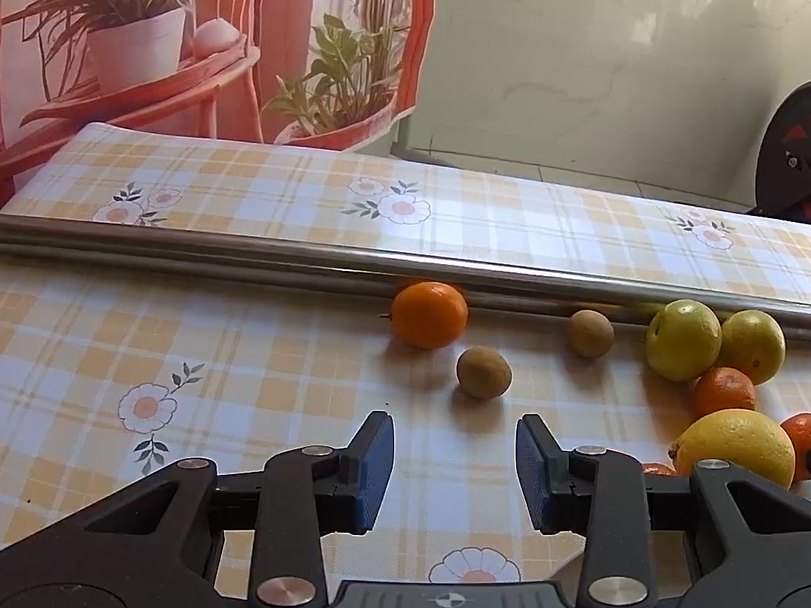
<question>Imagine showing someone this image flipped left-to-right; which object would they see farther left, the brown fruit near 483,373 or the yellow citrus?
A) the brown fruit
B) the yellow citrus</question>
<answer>B</answer>
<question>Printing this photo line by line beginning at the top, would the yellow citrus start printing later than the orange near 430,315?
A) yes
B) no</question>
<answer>A</answer>
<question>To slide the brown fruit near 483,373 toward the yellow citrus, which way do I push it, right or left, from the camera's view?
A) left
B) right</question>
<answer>B</answer>
